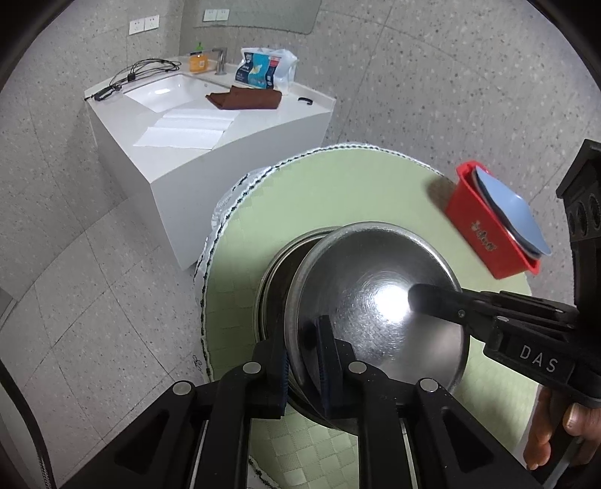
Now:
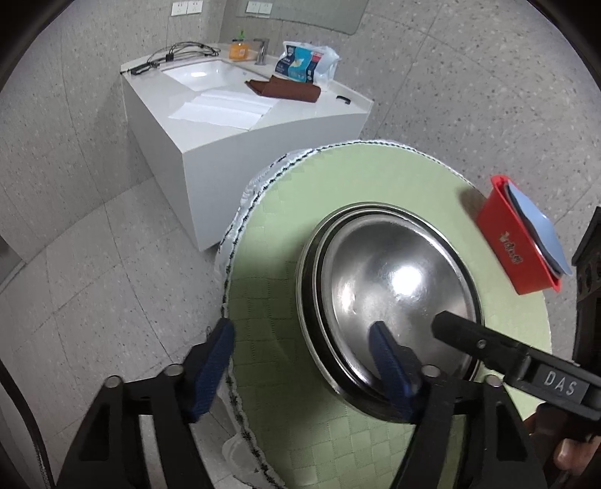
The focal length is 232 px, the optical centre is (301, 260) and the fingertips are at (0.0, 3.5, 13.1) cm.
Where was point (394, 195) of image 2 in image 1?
[360, 199]
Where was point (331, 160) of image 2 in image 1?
[290, 175]
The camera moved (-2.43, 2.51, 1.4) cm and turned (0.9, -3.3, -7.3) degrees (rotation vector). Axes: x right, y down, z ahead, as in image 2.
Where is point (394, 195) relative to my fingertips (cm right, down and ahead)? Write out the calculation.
In image 1: (360, 199)
Lens distortion: too large to triangulate
Estimated depth ≈ 29.7 cm
Right of the camera ≈ 13.0 cm
Down from the camera ≈ -9.1 cm
From the fingertips = (right, down, depth) - fingertips = (13.0, -9.1, 29.7) - (0.0, 3.5, 13.1) = (13.0, -12.6, 16.6) cm
Would closing now pinch that exact spot? no
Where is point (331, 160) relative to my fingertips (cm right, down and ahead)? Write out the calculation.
In image 1: (290, 175)
Lens distortion: too large to triangulate
Estimated depth ≈ 29.9 cm
Right of the camera ≈ 4.2 cm
Down from the camera ≈ -14.0 cm
From the fingertips = (right, down, depth) - fingertips = (4.2, -14.0, 29.9) - (0.0, 3.5, 13.1) = (4.2, -17.5, 16.8) cm
Would closing now pinch that exact spot? no
